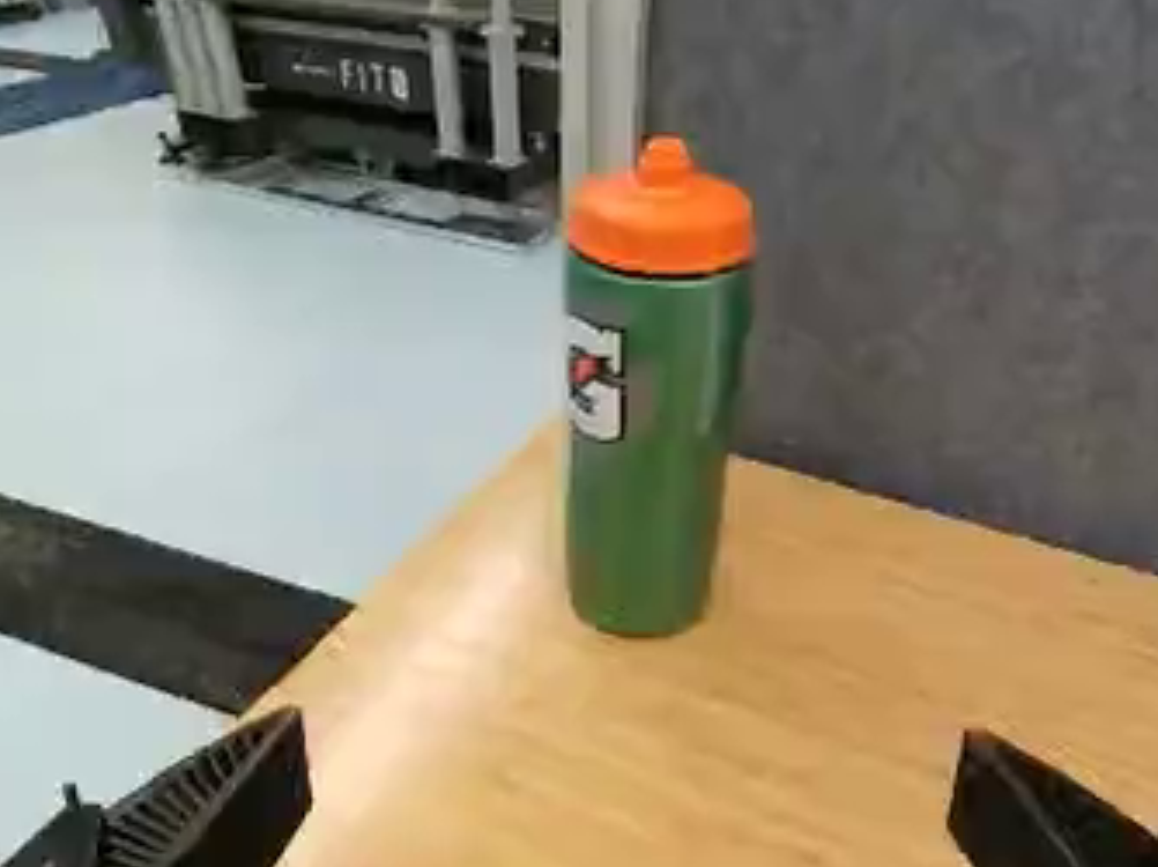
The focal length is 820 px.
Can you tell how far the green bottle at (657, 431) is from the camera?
33.7 cm
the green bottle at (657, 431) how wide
6.9 cm
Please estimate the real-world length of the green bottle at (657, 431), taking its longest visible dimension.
22.4 cm
